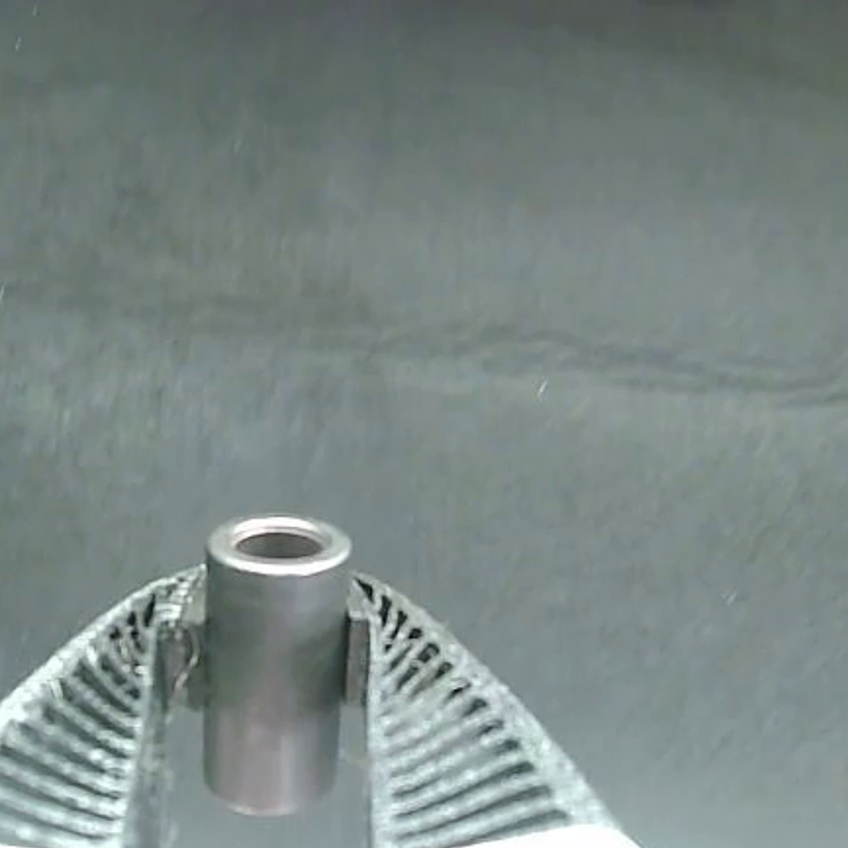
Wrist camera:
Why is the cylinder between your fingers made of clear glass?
It isn't glass; it looks like grey metal.
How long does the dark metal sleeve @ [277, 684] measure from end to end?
0.042 metres
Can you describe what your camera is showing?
My two ribbed gripper fingers are on either side of a hollow metal cylinder, with a plain grey-green surface with a faint crease behind it.
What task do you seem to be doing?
Gripping and moving a metal part
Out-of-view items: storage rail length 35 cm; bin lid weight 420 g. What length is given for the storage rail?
35 cm
